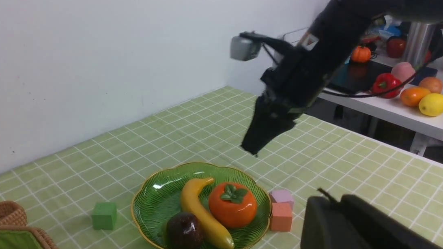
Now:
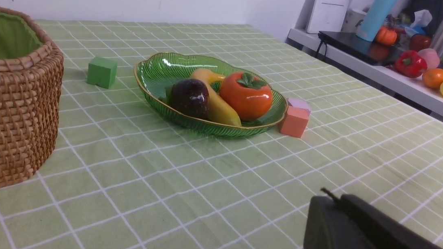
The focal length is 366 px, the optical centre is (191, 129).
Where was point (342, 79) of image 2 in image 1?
[322, 132]
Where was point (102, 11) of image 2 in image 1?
[93, 129]
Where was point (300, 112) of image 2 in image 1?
[284, 208]
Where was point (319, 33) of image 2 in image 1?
hidden
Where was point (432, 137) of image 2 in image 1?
[413, 183]
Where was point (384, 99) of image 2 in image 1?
[365, 144]
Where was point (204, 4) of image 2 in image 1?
[182, 87]
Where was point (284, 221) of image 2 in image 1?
out of view
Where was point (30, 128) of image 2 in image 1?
out of view
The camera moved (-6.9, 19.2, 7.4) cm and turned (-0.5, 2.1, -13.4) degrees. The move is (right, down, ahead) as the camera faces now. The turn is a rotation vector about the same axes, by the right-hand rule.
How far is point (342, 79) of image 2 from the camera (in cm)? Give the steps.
Same point in image 1: (322, 132)
Lens distortion: small
Corrected for the turn = (322, 132) rotated by (0.5, -2.1, 13.4) degrees = (303, 157)
Disparity in y = 157 - 79 = 78 px
Pixels from centre = 157 - 129 = 28 px
Depth = (focal length × move down - pixels from centre × move ahead) / disparity = (366 × 19.2 - 28 × 7.4) / 78 = (7027.2 - 207.2) / 78 = 6820 / 78 = 87.4 cm
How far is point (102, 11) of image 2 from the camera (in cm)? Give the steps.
Same point in image 1: (93, 129)
Lens distortion: small
Corrected for the turn = (93, 129) rotated by (0.5, -2.1, 13.4) degrees = (82, 101)
Disparity in y = 101 - 11 = 90 px
Pixels from centre = 101 - 129 = -28 px
Depth = (focal length × move down - pixels from centre × move ahead) / disparity = (366 × 19.2 - (-28) × 7.4) / 90 = (7027.2 - (-207.2)) / 90 = 7234.4 / 90 = 80.4 cm
